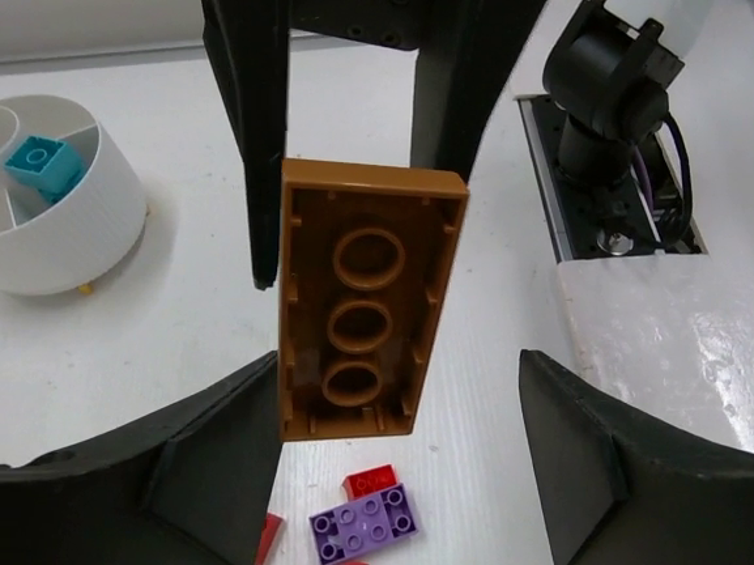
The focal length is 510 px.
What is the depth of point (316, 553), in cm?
32.7
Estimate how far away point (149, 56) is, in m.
0.61
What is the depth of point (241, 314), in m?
0.41
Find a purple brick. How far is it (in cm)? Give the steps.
Position in the image: (363, 526)
Endpoints: (316, 542), (411, 509)
Apparent size = sqrt((411 - 316)**2 + (542 - 509)**2) = 101 px
Physical size ~ 6.2 cm
Depth = focal length * physical size / apparent size = 510 * 6.2 / 101 = 31.3 cm
